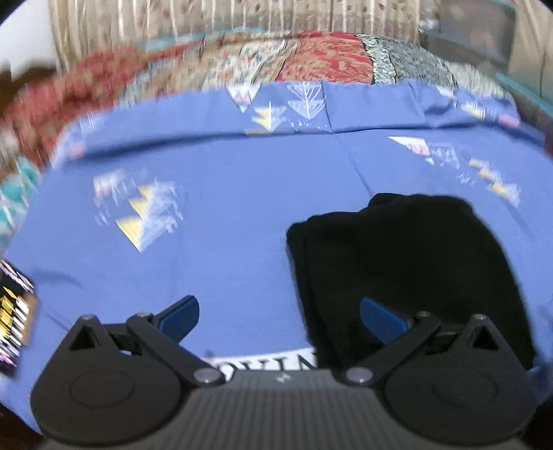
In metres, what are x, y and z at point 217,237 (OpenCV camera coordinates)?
(-0.078, -0.001, 0.302)

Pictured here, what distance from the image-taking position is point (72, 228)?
0.326m

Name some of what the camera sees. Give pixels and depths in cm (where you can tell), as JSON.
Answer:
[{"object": "blue sheet", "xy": [214, 249], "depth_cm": 28.9}, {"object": "patterned red quilt", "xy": [324, 58], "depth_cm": 53.7}, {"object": "pants", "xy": [397, 263]}]

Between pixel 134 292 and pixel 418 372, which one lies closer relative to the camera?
pixel 418 372

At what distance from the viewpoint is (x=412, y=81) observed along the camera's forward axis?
50.1 cm

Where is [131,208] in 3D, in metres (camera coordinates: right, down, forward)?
(-0.230, -0.045, 0.341)

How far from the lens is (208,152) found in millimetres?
440

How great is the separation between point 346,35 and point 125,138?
0.828 m

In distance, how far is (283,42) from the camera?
0.662 metres

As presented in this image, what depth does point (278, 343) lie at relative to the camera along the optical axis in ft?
0.709

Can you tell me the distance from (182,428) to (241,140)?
0.487 metres

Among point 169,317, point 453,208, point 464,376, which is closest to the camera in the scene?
point 464,376

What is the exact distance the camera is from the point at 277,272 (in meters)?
0.267

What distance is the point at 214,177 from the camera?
384mm

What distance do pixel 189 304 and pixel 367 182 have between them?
31.8 cm

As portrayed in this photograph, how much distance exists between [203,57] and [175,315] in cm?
77.6

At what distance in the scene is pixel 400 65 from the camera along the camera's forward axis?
0.601 meters

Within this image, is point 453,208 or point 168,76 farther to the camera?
point 168,76
